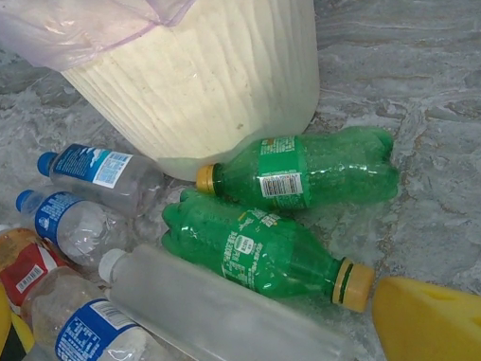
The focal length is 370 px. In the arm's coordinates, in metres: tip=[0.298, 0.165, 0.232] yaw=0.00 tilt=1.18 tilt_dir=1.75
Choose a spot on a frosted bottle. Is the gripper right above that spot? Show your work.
Frosted bottle: pixel (240, 333)
Going straight down, the gripper lands: below the image
Offset right in the image ≈ -0.034 m
Offset up in the image ≈ 0.033 m
Image right, in the arm's axes = (cos(yaw), sin(yaw)) = (cos(0.00), sin(0.00)) = (1.000, 0.000)
Image up, in the arm's axes = (-sin(yaw), cos(yaw)) = (0.000, 1.000)
Move = offset right · image right + offset up · image up = -0.034 · (1.000, 0.000) + 0.033 · (0.000, 1.000) = (-0.034, 0.033) m
Goal = tip + move = (0.298, 0.165) + (-0.034, 0.033) = (0.264, 0.198) m
Length of the move = √((-0.034)² + 0.033²) = 0.047 m
Lined up (within 0.02 m)? 0.047 ≥ 0.02, so no
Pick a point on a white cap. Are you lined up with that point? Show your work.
White cap: pixel (112, 257)
Going straight down, the gripper lands: below the image
Offset right in the image ≈ -0.144 m
Offset up in the image ≈ 0.110 m
Image right, in the arm's axes = (cos(yaw), sin(yaw)) = (cos(0.00), sin(0.00)) = (1.000, 0.000)
Image up, in the arm's axes = (-sin(yaw), cos(yaw)) = (0.000, 1.000)
Move = offset right · image right + offset up · image up = -0.144 · (1.000, 0.000) + 0.110 · (0.000, 1.000) = (-0.144, 0.110) m
Goal = tip + move = (0.298, 0.165) + (-0.144, 0.110) = (0.154, 0.275) m
Length of the move = √((-0.144)² + 0.110²) = 0.181 m
Lined up (within 0.02 m)? 0.181 ≥ 0.02, so no
